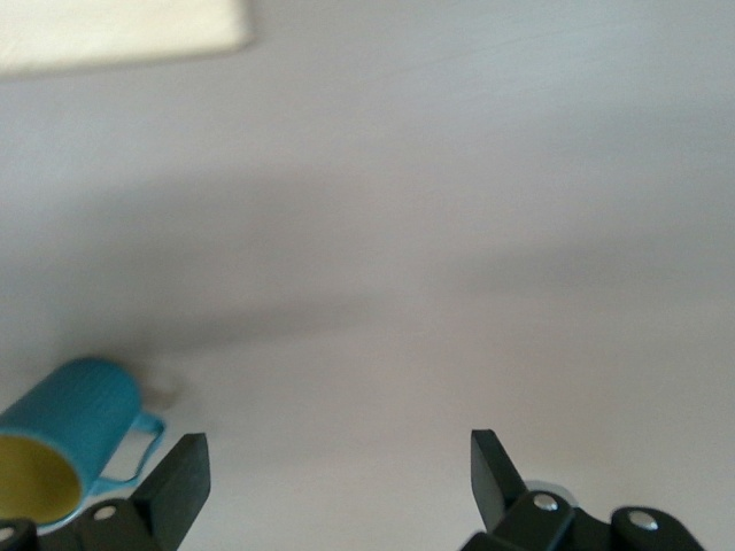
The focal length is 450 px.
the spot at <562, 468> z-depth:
16.7 inches
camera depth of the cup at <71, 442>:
11.3 inches
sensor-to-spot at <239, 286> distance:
13.9 inches
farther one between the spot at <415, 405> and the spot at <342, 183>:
the spot at <415, 405>
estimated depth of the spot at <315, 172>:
12.9 inches
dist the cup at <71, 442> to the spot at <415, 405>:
10.2 inches
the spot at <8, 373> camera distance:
14.3 inches
